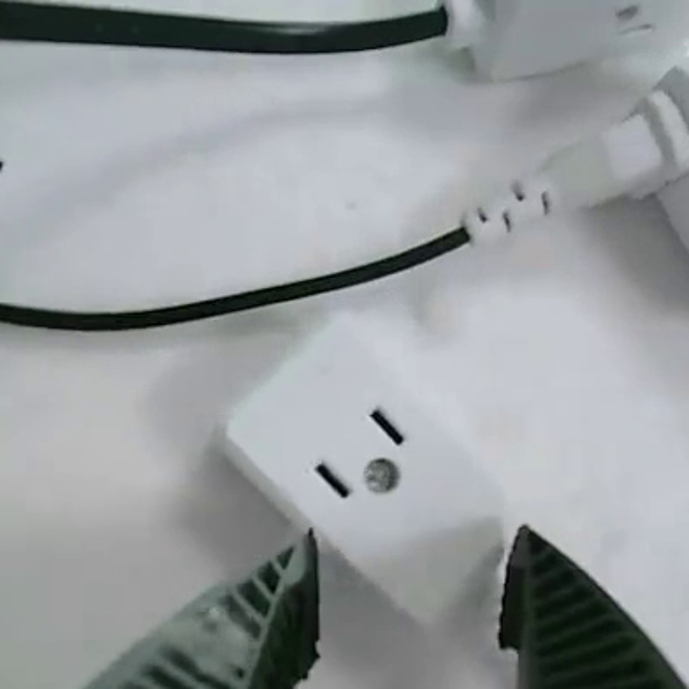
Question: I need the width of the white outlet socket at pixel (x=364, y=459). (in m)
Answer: I'd estimate 0.028 m.

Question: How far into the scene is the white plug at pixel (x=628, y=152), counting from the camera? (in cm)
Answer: The camera is 14.7 cm from the white plug at pixel (x=628, y=152).

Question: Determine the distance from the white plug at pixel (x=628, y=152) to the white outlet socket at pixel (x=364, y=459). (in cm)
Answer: 7.5 cm or so.

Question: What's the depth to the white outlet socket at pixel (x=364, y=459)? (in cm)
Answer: Somewhere near 13.4 cm.

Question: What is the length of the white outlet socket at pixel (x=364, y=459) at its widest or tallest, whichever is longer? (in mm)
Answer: It's about 50 mm long.

